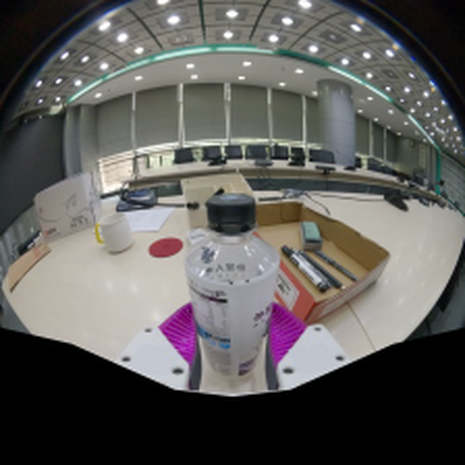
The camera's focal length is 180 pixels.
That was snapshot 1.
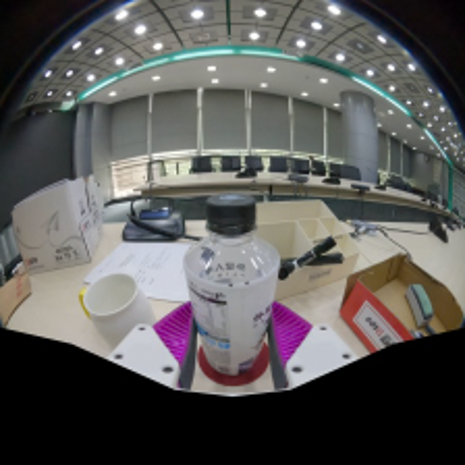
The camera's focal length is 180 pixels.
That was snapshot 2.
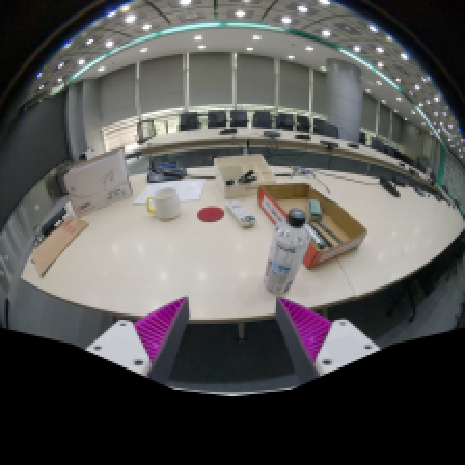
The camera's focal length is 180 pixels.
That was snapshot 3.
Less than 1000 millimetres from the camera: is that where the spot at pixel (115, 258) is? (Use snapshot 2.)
Yes
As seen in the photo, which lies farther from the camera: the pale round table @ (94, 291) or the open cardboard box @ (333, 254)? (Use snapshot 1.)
open cardboard box
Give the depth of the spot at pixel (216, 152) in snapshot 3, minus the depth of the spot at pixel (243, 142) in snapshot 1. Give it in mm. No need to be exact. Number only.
-2699
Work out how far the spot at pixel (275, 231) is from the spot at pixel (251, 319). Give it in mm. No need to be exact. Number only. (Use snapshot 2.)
251
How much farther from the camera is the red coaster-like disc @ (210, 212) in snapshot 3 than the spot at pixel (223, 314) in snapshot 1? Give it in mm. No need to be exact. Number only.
528
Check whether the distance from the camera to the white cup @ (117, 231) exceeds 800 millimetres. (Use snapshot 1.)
No
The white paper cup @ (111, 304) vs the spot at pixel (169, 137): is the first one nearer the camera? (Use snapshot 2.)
Yes
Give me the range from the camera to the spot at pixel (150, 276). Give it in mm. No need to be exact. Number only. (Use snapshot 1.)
334
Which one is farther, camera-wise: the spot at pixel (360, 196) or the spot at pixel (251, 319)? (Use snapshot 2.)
spot at pixel (360, 196)
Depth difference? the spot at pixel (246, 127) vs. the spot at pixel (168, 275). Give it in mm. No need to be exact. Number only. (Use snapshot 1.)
4598
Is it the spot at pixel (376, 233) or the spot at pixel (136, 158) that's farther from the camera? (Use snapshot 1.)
spot at pixel (136, 158)
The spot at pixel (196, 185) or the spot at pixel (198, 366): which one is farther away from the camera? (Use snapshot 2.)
spot at pixel (196, 185)
